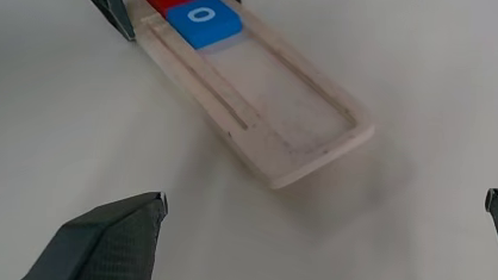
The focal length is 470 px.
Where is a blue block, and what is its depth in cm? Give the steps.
Location: (203, 20)
Opposite edges: (177, 31), (232, 10)
Span in pixels = sqrt((232 - 177)^2 + (31 - 10)^2) = 59 px
Actual span ≈ 3.4 cm
Distance from the camera = focal length * actual span / span in pixels = 470 * 3.4 / 59 = 27.1 cm
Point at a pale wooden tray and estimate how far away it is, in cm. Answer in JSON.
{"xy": [287, 120], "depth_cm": 22.2}
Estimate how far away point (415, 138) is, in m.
0.23
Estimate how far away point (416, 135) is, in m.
0.23
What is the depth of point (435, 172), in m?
0.22
